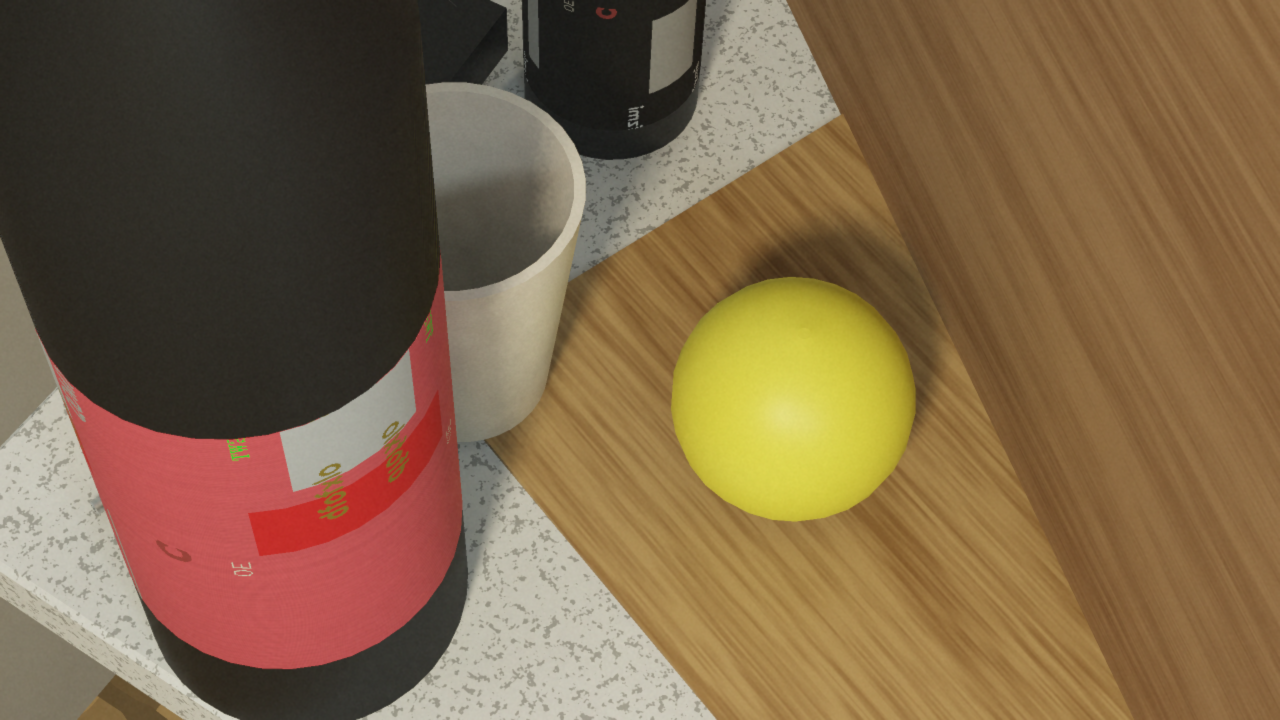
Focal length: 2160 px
> Guess how far the ball at (793, 399) is from the lens. [cm] Tell me briefly.
55.9 cm or so.
> Which of pixel (925, 275) and pixel (355, 135) is the camera farther from? Tell me briefly.
Looks like pixel (925, 275).
> Which one is less deep in the scene, pixel (332, 598) or pixel (979, 645)? Tell me briefly.
pixel (332, 598)
> How far from the camera would you say pixel (50, 325) is? [cm] Tell me briefly.
Looks like 43.0 cm.
> Give me the range from the camera to pixel (495, 143). [cm] Tell me briefly.
58.7 cm, roughly.
> How far away does pixel (56, 534) sit from the point where this was shot? [cm] Answer in a sentence.
The camera is 60.3 cm from pixel (56, 534).
